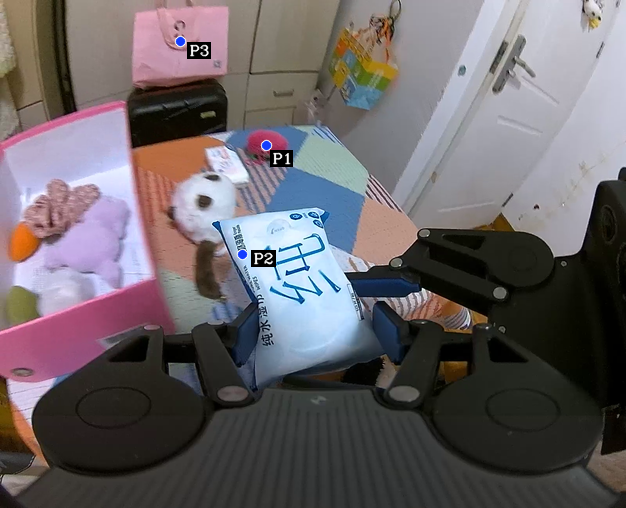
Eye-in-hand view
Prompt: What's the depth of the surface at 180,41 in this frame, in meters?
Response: approx. 0.681 m

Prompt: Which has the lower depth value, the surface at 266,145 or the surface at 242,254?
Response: the surface at 242,254

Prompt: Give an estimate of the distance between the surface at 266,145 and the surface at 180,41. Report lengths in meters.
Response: approx. 0.651 m

